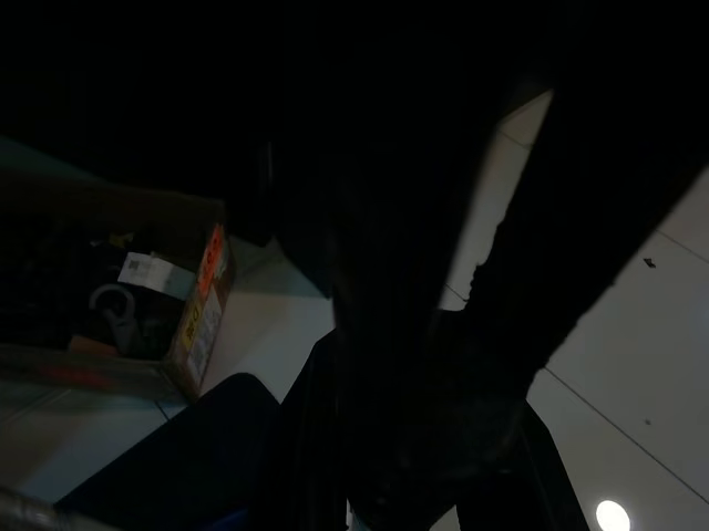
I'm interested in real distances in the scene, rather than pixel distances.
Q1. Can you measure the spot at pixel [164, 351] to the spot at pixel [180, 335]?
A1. It comes to 11.6 cm.

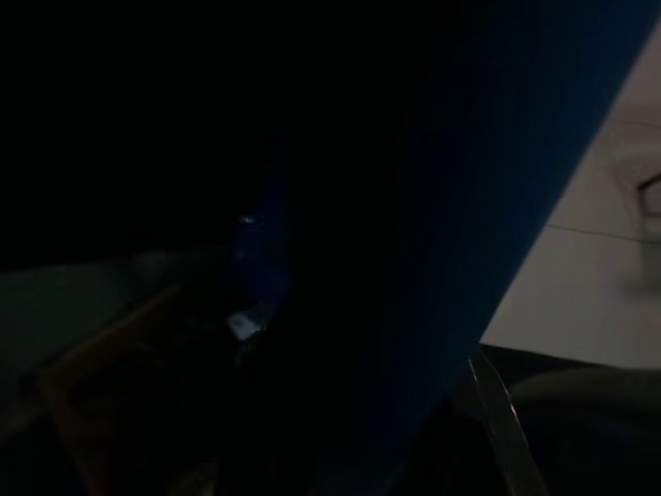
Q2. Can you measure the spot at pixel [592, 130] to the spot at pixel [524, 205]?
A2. It comes to 1.4 cm.

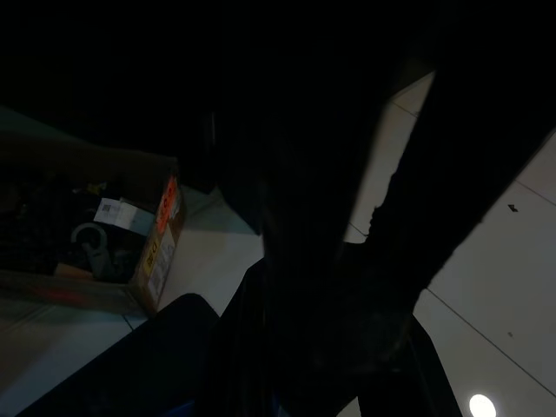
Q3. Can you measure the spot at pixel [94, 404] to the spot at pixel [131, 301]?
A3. It comes to 17.5 cm.

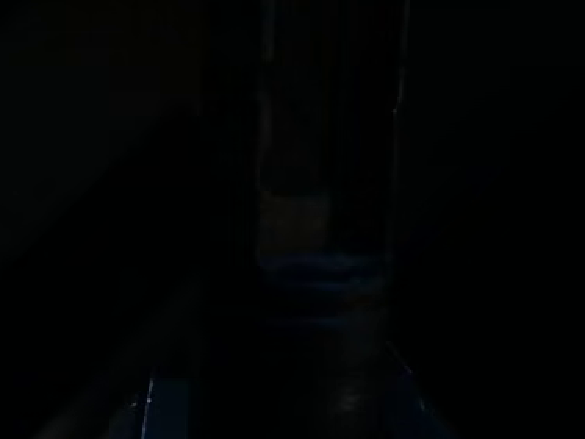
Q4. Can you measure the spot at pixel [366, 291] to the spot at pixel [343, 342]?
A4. It comes to 0.6 cm.

